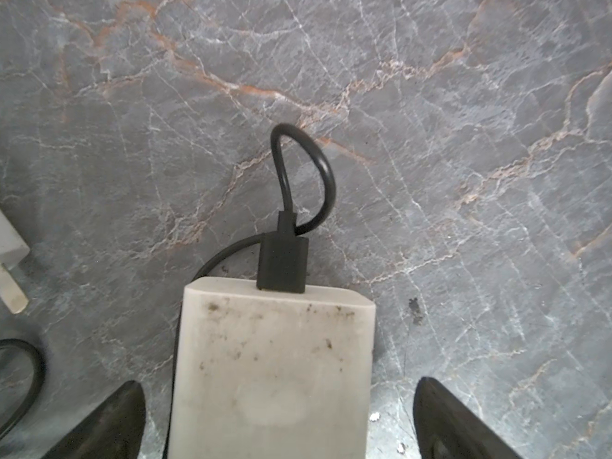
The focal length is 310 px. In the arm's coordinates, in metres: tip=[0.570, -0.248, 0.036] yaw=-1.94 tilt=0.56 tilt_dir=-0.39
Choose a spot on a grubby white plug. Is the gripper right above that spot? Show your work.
Grubby white plug: pixel (270, 344)
Going straight down, the gripper lands at: (278, 400)
Offset right in the image: about -0.002 m
Offset up in the image: about 0.020 m
Image right, in the arm's axes = (cos(yaw), sin(yaw)) = (cos(-1.94), sin(-1.94)) = (-0.361, -0.933)
Image up, in the arm's axes = (-sin(yaw), cos(yaw)) = (0.933, -0.361)
Move = offset right * image right + offset up * image up = -0.002 * (-0.361, -0.933) + 0.020 * (0.933, -0.361) = (0.019, -0.005) m
Goal = tip + move = (0.570, -0.248) + (0.019, -0.005) = (0.589, -0.253) m
Distance to move = sqrt(0.019^2 + (-0.005)^2) = 0.01965 m
Lined up (within 0.02 m)? 0.01965 < 0.02, so yes
